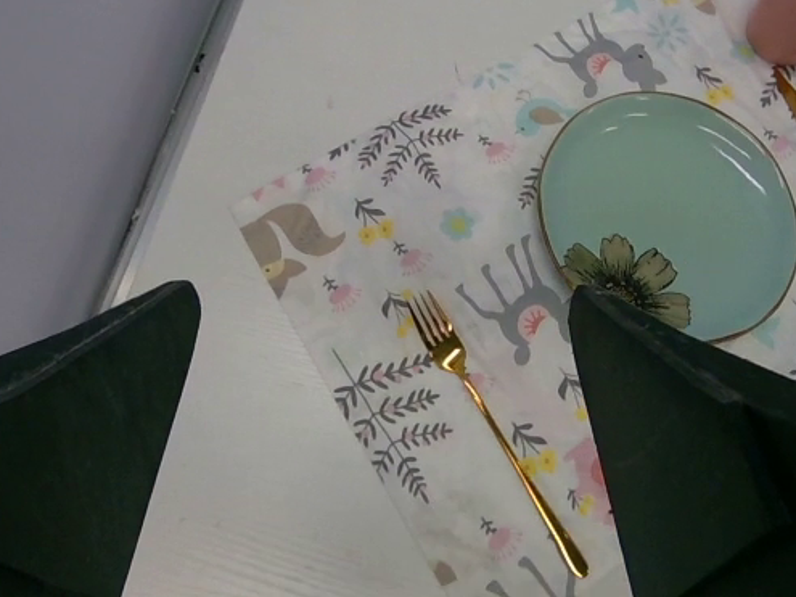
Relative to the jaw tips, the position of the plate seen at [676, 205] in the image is higher.
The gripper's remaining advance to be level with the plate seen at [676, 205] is 24 centimetres.
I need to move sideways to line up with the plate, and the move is 21 centimetres to the right.
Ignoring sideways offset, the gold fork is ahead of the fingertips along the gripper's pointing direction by 14 centimetres.
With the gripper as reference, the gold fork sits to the right.
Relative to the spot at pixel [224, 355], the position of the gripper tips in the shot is higher.
